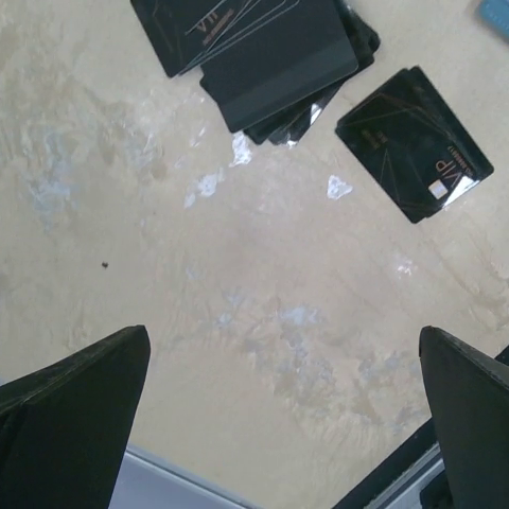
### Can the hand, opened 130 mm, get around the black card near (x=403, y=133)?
yes

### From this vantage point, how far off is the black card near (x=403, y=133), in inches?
11.3

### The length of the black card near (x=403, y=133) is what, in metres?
0.088

